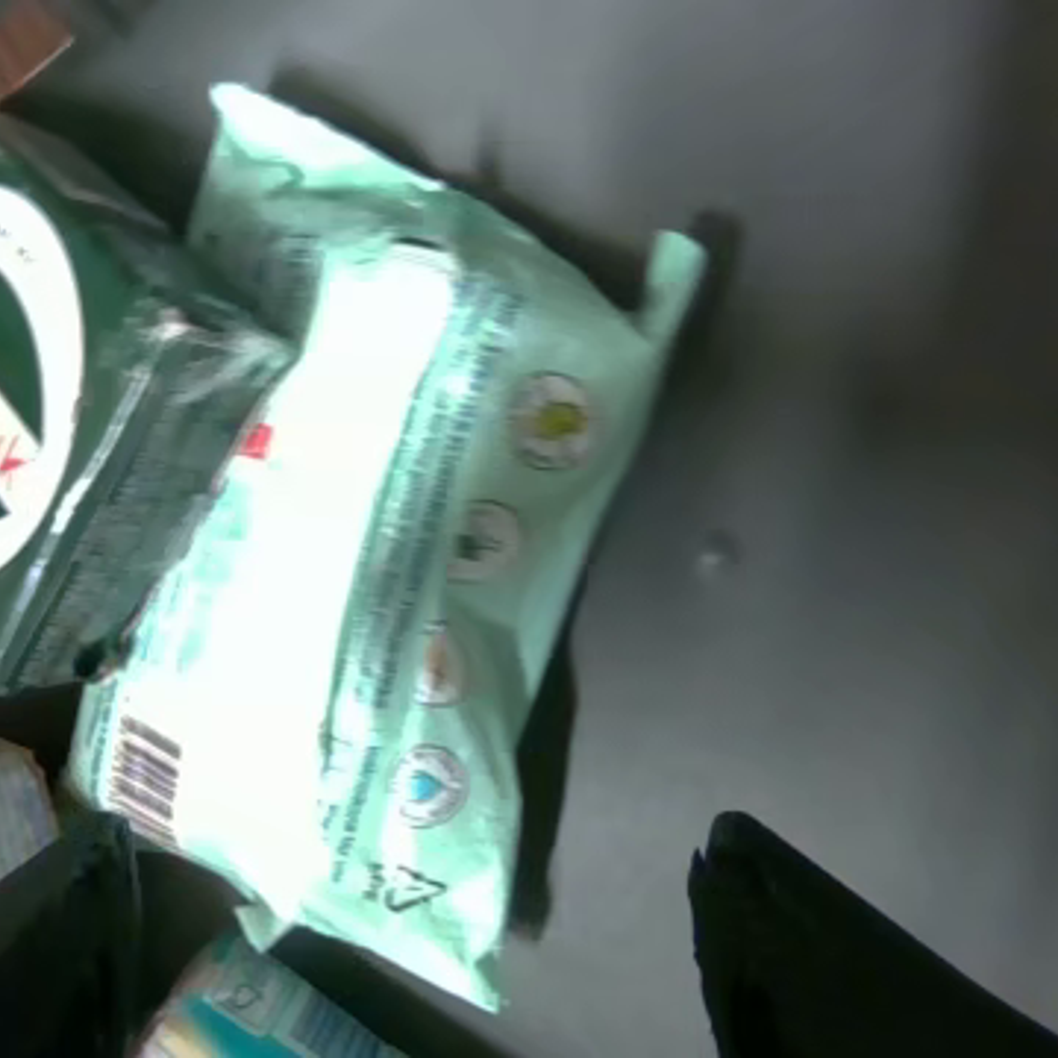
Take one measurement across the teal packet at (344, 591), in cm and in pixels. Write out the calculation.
Physical span ≈ 12.0 cm
Opposite edges: (249, 935), (455, 190)
Apparent span = √((455 − 249)² + (935 − 190)²) = 773 px
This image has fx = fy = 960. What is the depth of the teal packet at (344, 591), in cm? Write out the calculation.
Depth = focal length × physical span / apparent span = 960 × 12.0 / 773 = 14.9 cm
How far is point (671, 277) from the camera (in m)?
0.136
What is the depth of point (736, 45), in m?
0.133
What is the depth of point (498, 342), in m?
0.124
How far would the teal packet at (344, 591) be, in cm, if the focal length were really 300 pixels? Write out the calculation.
Depth = focal length × physical span / apparent span = 300 × 12.0 / 773 = 4.7 cm
